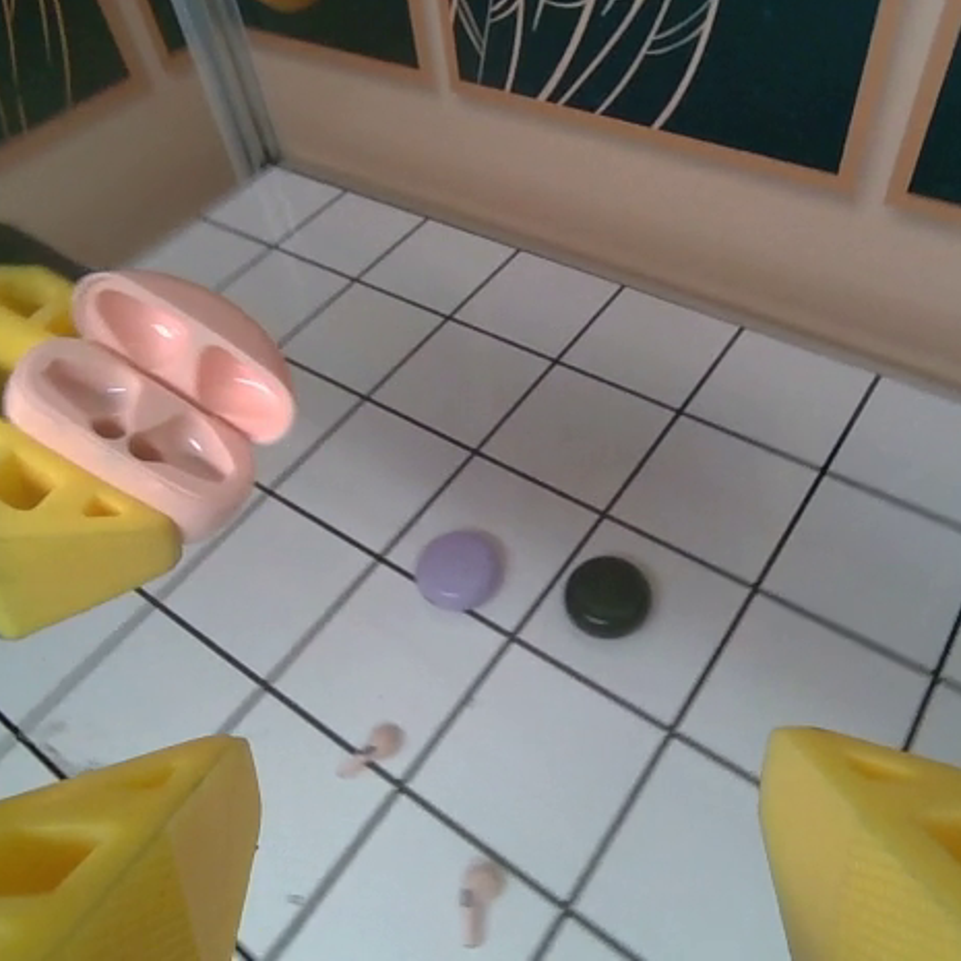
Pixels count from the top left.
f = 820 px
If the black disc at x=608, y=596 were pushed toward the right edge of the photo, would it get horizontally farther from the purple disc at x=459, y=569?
yes
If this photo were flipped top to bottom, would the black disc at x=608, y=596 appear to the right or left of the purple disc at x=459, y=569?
right
